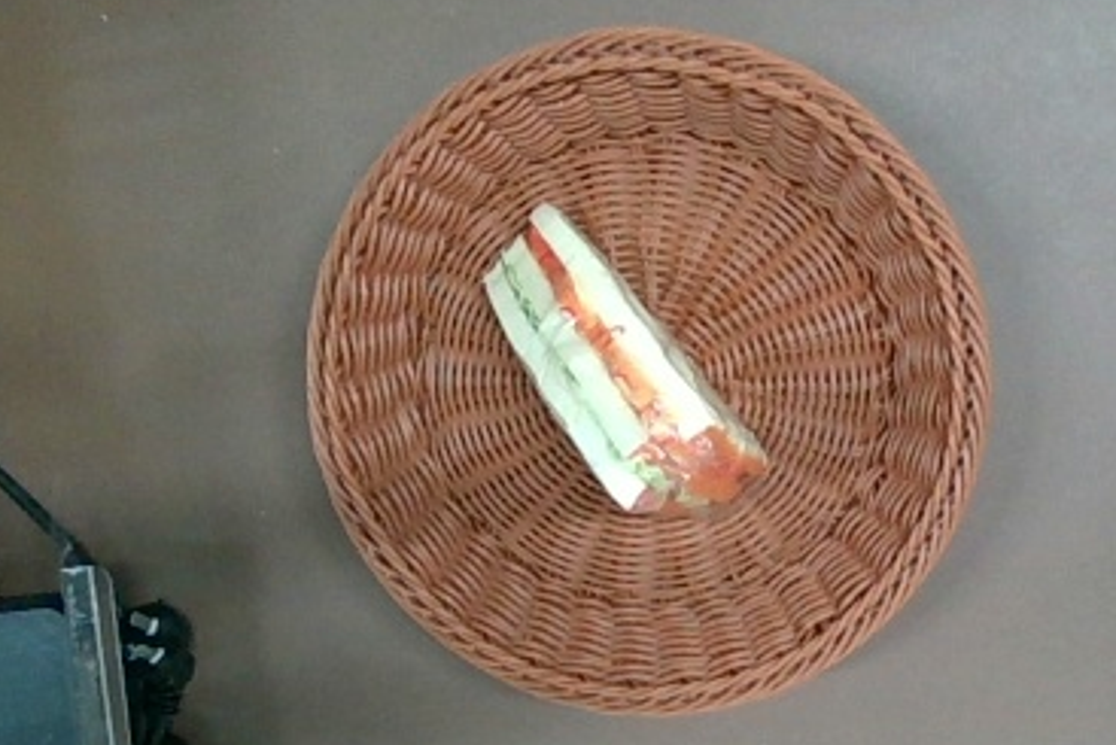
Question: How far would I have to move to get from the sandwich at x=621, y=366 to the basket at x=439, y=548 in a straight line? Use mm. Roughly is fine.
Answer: ~149 mm

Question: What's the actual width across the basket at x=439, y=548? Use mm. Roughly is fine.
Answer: ~292 mm

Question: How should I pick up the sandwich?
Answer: Grip it gently across its narrow width so it doesn't get squashed.

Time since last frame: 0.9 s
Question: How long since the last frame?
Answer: It has been 0.9 s since the last frame.

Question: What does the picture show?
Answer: A sandwich lies in a round brown wicker basket on a grey surface, with a dark device and a black cable at the lower left.

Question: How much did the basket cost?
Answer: Can't tell from the photo.

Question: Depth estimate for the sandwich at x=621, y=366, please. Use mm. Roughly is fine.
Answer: ~454 mm

